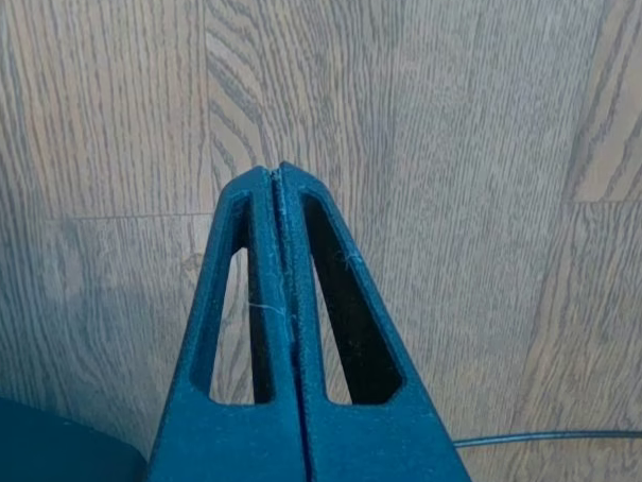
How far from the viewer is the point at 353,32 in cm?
43.7

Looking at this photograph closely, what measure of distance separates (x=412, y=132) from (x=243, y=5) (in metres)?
0.141

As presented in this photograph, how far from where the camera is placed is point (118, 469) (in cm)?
52.5

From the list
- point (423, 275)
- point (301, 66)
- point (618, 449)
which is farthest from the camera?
point (618, 449)

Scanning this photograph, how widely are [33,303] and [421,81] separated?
332mm

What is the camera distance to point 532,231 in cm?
52.1

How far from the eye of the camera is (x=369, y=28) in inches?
17.19

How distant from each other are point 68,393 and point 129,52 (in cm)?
29.7

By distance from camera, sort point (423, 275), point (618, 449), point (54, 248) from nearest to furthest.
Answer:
point (54, 248) < point (423, 275) < point (618, 449)

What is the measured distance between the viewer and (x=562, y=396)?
1.985ft

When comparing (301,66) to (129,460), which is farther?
(129,460)

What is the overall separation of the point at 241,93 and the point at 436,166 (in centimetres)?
14.4

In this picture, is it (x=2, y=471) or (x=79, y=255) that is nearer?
(x=2, y=471)

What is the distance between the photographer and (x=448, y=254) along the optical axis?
1.714 ft

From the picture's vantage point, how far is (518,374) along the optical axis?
58.6 centimetres

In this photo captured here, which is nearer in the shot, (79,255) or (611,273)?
(79,255)

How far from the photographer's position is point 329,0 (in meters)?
0.426

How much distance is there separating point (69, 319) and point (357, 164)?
25.4 cm

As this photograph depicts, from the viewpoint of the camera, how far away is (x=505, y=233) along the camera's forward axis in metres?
0.519

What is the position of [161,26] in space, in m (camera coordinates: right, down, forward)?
(-0.102, -0.137, 0.420)

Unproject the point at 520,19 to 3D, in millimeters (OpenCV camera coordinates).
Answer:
(123, -139, 446)

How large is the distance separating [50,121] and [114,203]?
7.3 cm

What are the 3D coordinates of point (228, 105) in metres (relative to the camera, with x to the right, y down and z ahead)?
(-0.063, -0.090, 0.451)
